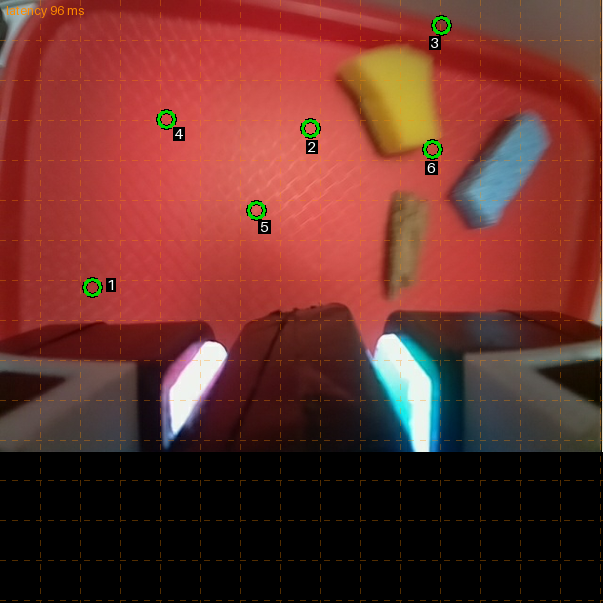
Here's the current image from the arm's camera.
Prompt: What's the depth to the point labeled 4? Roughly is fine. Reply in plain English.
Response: 0.19 meters, roughly.

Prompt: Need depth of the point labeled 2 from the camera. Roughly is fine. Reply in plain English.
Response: It's 0.19 meters away.

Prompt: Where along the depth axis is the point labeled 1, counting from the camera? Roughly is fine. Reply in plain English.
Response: About 0.19 meters from the camera.

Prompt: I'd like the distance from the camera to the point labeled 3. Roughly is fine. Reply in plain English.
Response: Roughly 0.18 meters from the viewpoint.

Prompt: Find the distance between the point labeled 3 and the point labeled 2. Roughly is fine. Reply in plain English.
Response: ~0.10 meters

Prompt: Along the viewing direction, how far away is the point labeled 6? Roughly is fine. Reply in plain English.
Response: It's about 0.20 meters away.

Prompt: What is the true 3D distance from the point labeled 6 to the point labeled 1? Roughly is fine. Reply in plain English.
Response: The distance is about 0.24 meters.

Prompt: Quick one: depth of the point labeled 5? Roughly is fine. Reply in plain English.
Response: It's 0.19 meters away.

